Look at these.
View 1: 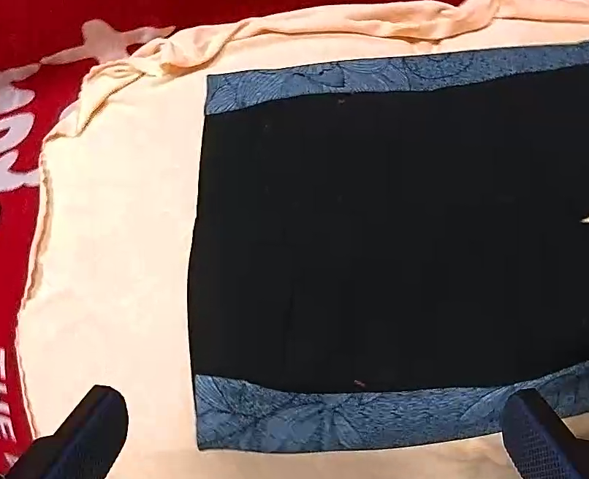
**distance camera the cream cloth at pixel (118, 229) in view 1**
431 mm

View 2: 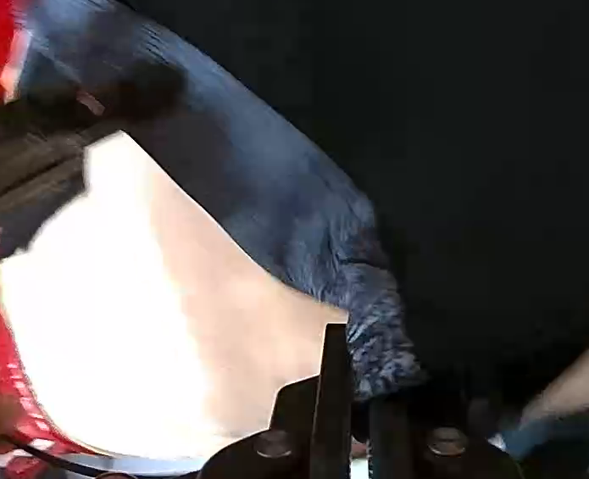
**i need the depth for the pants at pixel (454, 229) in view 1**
360 mm

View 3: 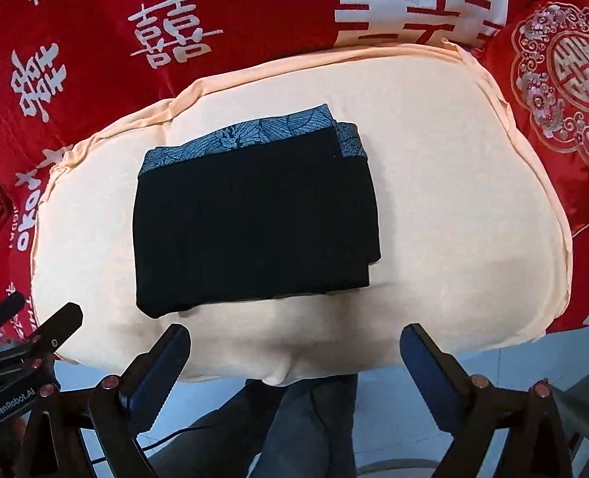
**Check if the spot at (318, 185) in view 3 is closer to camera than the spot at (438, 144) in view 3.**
yes

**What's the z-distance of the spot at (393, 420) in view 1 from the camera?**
320 mm

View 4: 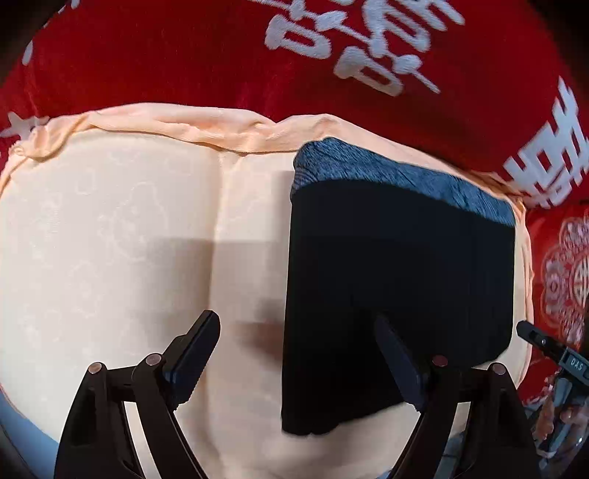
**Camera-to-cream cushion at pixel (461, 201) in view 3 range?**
294 mm

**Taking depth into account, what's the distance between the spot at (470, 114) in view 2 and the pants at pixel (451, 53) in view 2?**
17 mm

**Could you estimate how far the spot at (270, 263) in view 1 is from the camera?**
378 mm

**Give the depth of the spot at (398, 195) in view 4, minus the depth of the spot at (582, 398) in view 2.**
22 mm

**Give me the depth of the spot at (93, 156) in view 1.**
474 mm

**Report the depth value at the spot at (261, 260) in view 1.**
381 mm

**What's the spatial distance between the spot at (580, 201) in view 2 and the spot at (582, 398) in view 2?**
55 mm

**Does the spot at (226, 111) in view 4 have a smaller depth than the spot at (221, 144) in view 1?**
yes

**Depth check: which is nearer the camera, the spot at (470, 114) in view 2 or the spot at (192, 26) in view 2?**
the spot at (470, 114) in view 2

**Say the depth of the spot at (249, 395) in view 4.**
185 mm

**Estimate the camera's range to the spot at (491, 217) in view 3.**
283 mm

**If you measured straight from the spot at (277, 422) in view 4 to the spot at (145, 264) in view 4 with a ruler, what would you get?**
200 mm

